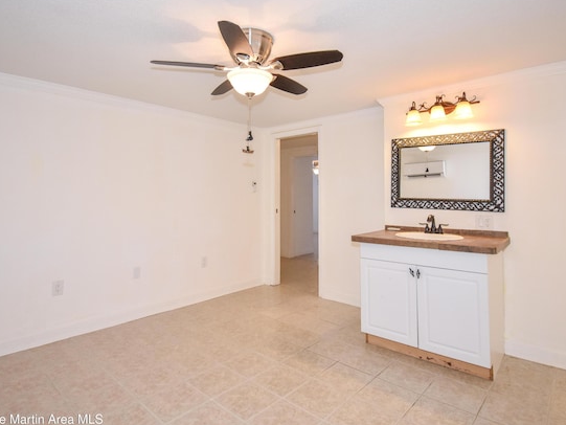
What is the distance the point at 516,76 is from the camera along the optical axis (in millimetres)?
2534

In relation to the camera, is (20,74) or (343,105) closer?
(20,74)

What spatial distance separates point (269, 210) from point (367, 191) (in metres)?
1.52

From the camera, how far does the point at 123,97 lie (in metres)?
3.08

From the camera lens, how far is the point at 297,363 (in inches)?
92.7

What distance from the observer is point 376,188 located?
11.6 feet

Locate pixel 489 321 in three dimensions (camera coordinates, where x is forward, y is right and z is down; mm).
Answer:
(2119, 1350, 719)

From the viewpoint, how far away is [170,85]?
274 cm

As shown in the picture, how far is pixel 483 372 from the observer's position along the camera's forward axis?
2176 mm

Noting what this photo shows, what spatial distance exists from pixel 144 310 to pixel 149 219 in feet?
3.16

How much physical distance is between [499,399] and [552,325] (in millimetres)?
882

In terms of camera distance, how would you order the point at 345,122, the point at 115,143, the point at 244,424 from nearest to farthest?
the point at 244,424, the point at 115,143, the point at 345,122

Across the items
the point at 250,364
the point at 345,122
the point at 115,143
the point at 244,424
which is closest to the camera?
the point at 244,424

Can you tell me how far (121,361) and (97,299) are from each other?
873mm

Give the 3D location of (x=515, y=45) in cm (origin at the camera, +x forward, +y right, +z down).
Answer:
(211, 150, -108)

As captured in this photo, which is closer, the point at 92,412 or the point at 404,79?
the point at 92,412

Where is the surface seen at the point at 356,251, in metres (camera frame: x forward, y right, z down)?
(3.71, 0.85, 0.46)

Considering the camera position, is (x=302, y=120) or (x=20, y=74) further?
(x=302, y=120)

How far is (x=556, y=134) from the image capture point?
94.8 inches

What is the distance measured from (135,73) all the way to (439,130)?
2.63 metres

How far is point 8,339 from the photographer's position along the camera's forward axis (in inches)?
96.5

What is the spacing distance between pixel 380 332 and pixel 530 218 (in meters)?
1.45

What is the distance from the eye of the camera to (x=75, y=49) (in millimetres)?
2076
